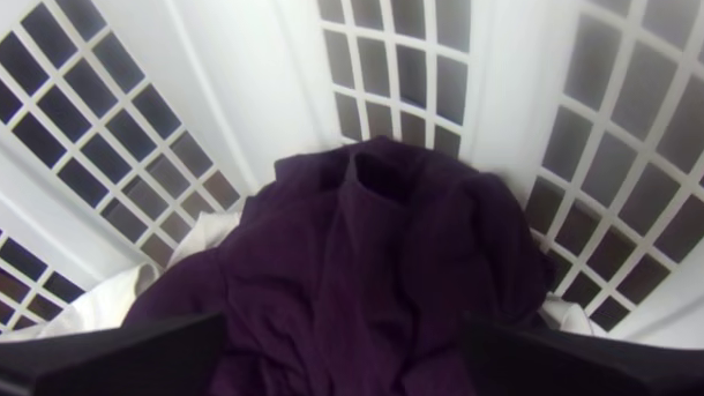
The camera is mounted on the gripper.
**Question:** Which of the two, the point at (515, 59) or the point at (600, 293), is further from the camera? Reply in plain English.
**Answer:** Farther: the point at (600, 293)

